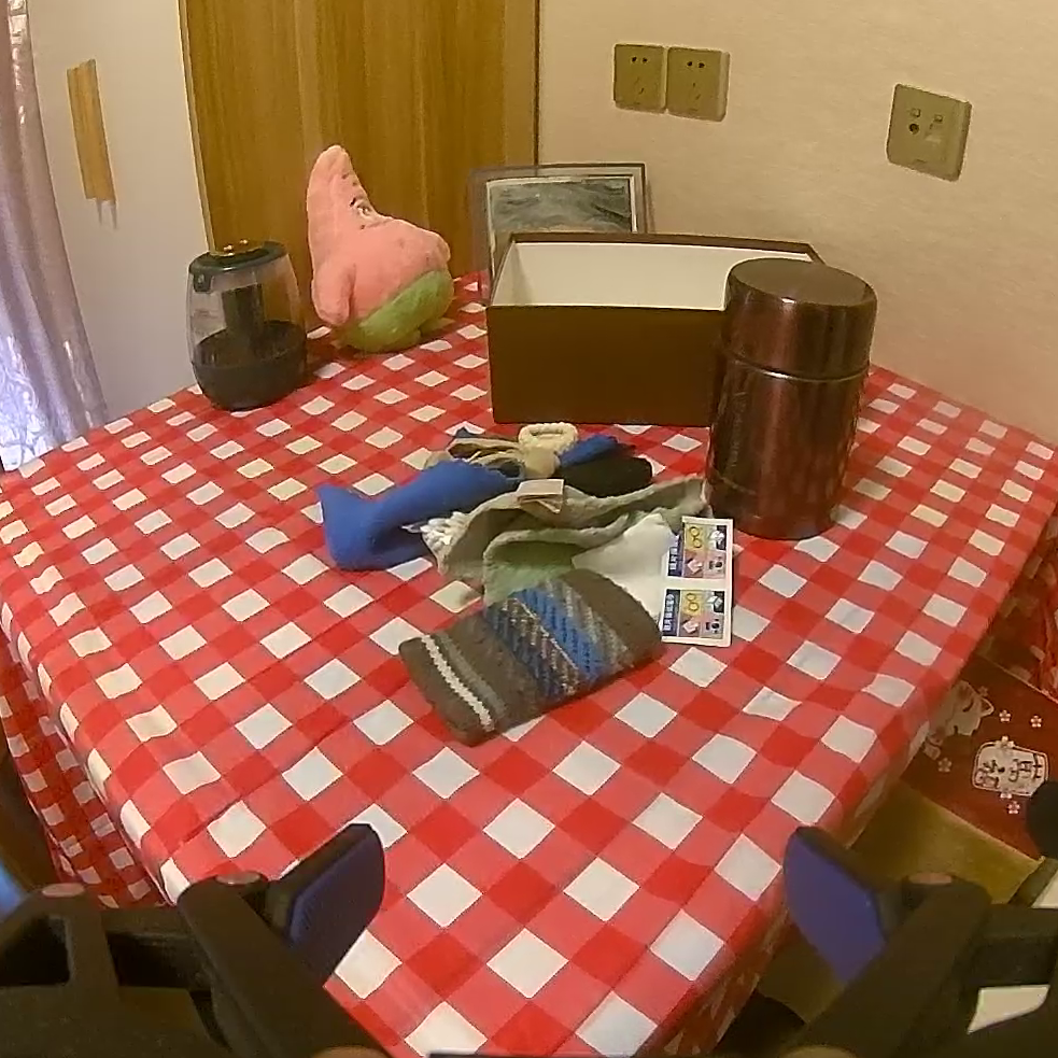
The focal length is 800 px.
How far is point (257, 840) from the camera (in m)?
0.399
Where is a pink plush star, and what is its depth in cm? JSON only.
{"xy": [371, 258], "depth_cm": 76.4}
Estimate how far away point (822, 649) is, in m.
0.517
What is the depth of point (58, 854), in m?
0.871
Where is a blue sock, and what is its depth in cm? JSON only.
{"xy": [393, 517], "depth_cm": 55.2}
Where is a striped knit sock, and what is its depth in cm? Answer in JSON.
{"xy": [533, 657], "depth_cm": 47.5}
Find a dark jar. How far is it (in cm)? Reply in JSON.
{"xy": [244, 328], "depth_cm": 71.3}
